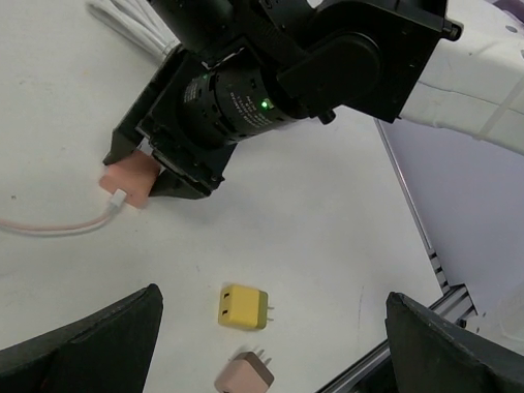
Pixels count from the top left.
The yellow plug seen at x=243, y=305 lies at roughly 41.6 centimetres from the camera.
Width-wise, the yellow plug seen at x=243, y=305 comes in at 5.0 centimetres.
